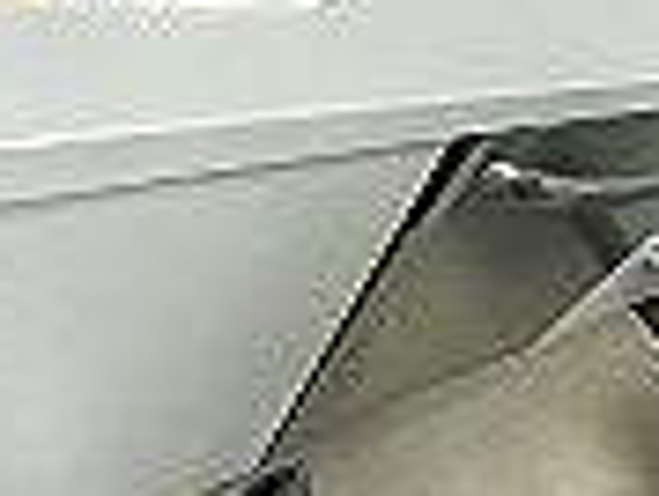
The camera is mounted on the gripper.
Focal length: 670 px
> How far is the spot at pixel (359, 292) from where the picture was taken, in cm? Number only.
72.3
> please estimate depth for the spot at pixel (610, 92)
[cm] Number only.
53.9
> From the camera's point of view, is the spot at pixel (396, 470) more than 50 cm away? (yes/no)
yes
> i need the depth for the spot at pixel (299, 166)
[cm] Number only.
47.4
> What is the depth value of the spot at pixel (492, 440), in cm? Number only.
133.8
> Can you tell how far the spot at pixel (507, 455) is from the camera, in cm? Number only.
133.1
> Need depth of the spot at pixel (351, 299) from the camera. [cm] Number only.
72.9
